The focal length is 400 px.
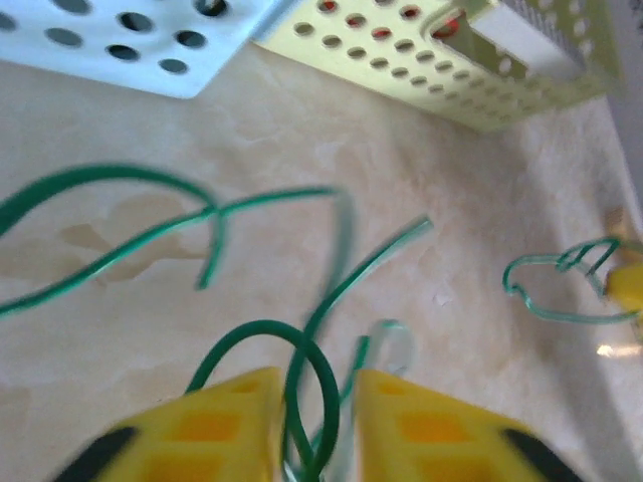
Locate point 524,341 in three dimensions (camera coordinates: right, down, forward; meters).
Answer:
(0.141, 0.066, 0.264)

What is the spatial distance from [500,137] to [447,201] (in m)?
0.102

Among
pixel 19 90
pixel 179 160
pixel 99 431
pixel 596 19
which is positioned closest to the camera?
pixel 99 431

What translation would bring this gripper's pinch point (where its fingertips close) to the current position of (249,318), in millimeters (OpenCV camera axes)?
(-25, -6, 56)

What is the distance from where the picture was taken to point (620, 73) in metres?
0.225

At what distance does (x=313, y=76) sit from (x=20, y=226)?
0.461ft

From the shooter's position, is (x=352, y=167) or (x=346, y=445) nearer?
(x=346, y=445)

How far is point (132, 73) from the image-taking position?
0.416 ft

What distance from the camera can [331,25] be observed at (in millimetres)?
160

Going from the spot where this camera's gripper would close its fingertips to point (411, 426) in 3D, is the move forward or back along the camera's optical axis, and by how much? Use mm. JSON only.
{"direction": "back", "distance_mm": 27}

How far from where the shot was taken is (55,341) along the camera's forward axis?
11.2 cm

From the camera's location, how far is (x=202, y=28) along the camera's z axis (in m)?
0.109

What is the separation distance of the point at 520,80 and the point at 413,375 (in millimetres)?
164

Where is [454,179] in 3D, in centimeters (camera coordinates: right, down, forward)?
(8.9, -4.1, 25.1)

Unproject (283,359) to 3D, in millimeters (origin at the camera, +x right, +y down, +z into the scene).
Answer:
(-12, 45, 155)

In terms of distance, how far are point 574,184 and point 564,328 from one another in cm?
15.2

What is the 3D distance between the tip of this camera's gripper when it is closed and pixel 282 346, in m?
0.063

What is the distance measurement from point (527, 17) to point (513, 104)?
96 millimetres

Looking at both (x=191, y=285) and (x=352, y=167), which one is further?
(x=352, y=167)

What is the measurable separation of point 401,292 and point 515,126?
209mm

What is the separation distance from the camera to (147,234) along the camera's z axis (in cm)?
13.2

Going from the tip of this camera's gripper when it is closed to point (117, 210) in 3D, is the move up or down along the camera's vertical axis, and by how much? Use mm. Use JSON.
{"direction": "up", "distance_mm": 45}

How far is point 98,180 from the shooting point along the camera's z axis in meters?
0.127

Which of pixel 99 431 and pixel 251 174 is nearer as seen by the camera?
pixel 99 431

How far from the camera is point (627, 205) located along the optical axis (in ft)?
1.515

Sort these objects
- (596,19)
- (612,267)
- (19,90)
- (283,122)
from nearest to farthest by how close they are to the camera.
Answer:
(19,90) → (283,122) → (596,19) → (612,267)

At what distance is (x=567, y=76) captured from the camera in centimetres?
18.7
